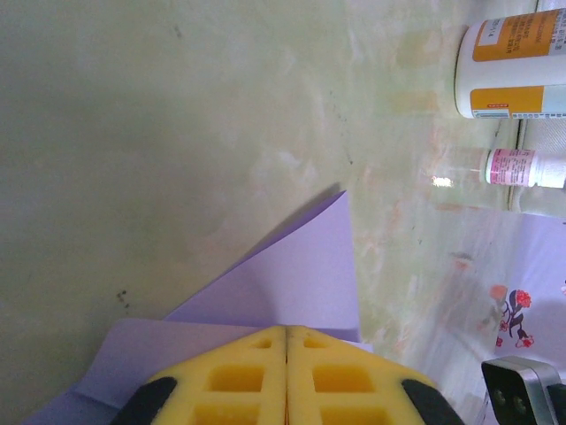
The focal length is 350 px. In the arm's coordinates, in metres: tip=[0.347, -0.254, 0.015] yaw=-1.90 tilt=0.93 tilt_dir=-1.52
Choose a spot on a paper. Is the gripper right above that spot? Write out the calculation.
Paper: pixel (297, 279)
Going straight down, the gripper lands at: (281, 318)
Gap right in the picture: about 0.007 m
Gap up in the picture: about 0.010 m
Picture right, in the arm's axes = (cos(yaw), sin(yaw)) = (cos(-1.90), sin(-1.90)) = (-0.323, -0.946)
Picture up, in the arm's axes = (-sin(yaw), cos(yaw)) = (0.946, -0.323)
Move = gap right * picture right + gap up * picture up = 0.007 * (-0.323, -0.946) + 0.010 * (0.946, -0.323) = (0.007, -0.010) m
Target = tip + move = (0.347, -0.254) + (0.007, -0.010) = (0.354, -0.264) m
Distance to move = sqrt(0.007^2 + (-0.010)^2) = 0.012 m
Lined up (within 0.02 m)? 0.012 < 0.02, so yes
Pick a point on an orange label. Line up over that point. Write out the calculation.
Orange label: pixel (533, 34)
Going straight down, the gripper lands at: (281, 318)
Gap right in the picture: about 0.137 m
Gap up in the picture: about 0.097 m
Picture right, in the arm's axes = (cos(yaw), sin(yaw)) = (cos(-1.90), sin(-1.90)) = (-0.323, -0.946)
Picture up, in the arm's axes = (-sin(yaw), cos(yaw)) = (0.946, -0.323)
Move = gap right * picture right + gap up * picture up = 0.137 * (-0.323, -0.946) + 0.097 * (0.946, -0.323) = (0.048, -0.161) m
Target = tip + move = (0.347, -0.254) + (0.048, -0.161) = (0.395, -0.415) m
Distance to move = sqrt(0.048^2 + (-0.161)^2) = 0.168 m
Lined up already (within 0.02 m)? 0.168 >= 0.02, so no
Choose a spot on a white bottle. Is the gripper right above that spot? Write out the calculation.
White bottle: pixel (511, 57)
Going straight down, the gripper lands at: (281, 318)
Gap right in the picture: about 0.135 m
Gap up in the picture: about 0.087 m
Picture right, in the arm's axes = (cos(yaw), sin(yaw)) = (cos(-1.90), sin(-1.90)) = (-0.323, -0.946)
Picture up, in the arm's axes = (-sin(yaw), cos(yaw)) = (0.946, -0.323)
Move = gap right * picture right + gap up * picture up = 0.135 * (-0.323, -0.946) + 0.087 * (0.946, -0.323) = (0.039, -0.156) m
Target = tip + move = (0.347, -0.254) + (0.039, -0.156) = (0.386, -0.410) m
Distance to move = sqrt(0.039^2 + (-0.156)^2) = 0.161 m
Lined up (within 0.02 m)? 0.161 >= 0.02, so no
